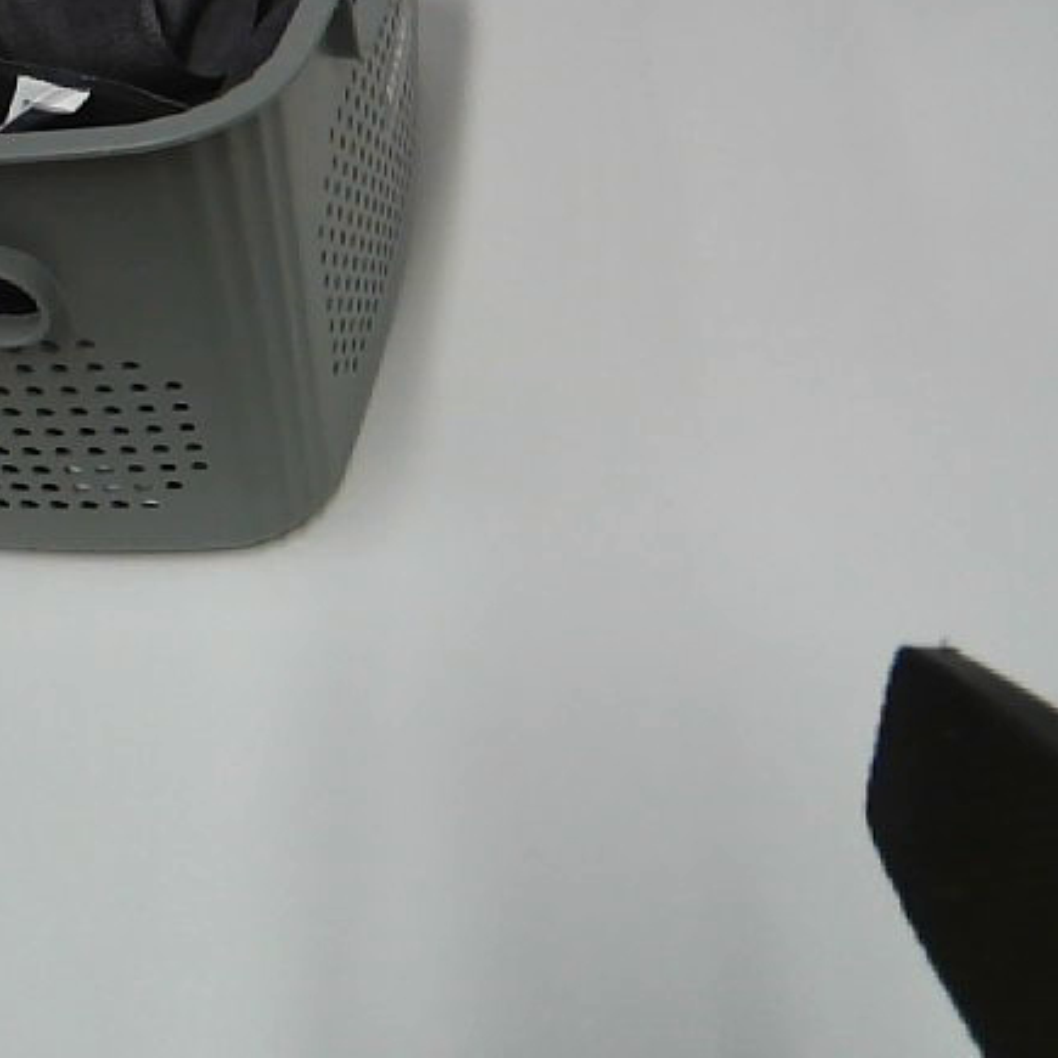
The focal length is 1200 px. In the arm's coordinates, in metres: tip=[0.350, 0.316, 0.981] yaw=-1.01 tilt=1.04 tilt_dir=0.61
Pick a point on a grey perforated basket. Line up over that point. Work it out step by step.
Grey perforated basket: at (115, 351)
Going straight down, the gripper lands: below the picture
Error right in the picture ≈ -0.087 m
Error up in the picture ≈ 0.177 m
Picture right, in the arm's axes = (cos(yaw), sin(yaw)) = (cos(-1.01), sin(-1.01)) = (0.532, -0.847)
Picture up, in the arm's axes = (-sin(yaw), cos(yaw)) = (0.847, 0.532)
Move = error right × picture right + error up × picture up = -0.087 × (0.532, -0.847) + 0.177 × (0.847, 0.532) = (0.104, 0.168) m
Target = tip + move = (0.350, 0.316) + (0.104, 0.168) = (0.454, 0.484) m
Distance to move = √(0.104² + 0.168²) = 0.198 m
Lined up before moving (within 0.02 m)? 0.198 ≥ 0.02, so no
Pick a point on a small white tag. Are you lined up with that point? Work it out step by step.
Small white tag: at (49, 100)
Going straight down, the gripper lands: below the picture
Error right in the picture ≈ -0.127 m
Error up in the picture ≈ 0.291 m
Picture right, in the arm's axes = (cos(yaw), sin(yaw)) = (cos(-1.01), sin(-1.01)) = (0.532, -0.847)
Picture up, in the arm's axes = (-sin(yaw), cos(yaw)) = (0.847, 0.532)
Move = error right × picture right + error up × picture up = -0.127 × (0.532, -0.847) + 0.291 × (0.847, 0.532) = (0.179, 0.262) m
Target = tip + move = (0.350, 0.316) + (0.179, 0.262) = (0.529, 0.578) m
Distance to move = √(0.179² + 0.262²) = 0.317 m
Lined up (within 0.02 m)? 0.317 ≥ 0.02, so no
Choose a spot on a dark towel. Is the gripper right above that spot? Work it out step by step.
Dark towel: at (88, 15)
Going straight down, the gripper lands: below the picture
Error right in the picture ≈ -0.121 m
Error up in the picture ≈ 0.339 m
Picture right, in the arm's axes = (cos(yaw), sin(yaw)) = (cos(-1.01), sin(-1.01)) = (0.532, -0.847)
Picture up, in the arm's axes = (-sin(yaw), cos(yaw)) = (0.847, 0.532)
Move = error right × picture right + error up × picture up = -0.121 × (0.532, -0.847) + 0.339 × (0.847, 0.532) = (0.223, 0.283) m
Target = tip + move = (0.350, 0.316) + (0.223, 0.283) = (0.573, 0.599) m
Distance to move = √(0.223² + 0.283²) = 0.360 m
Lined up (within 0.02 m)? 0.360 ≥ 0.02, so no
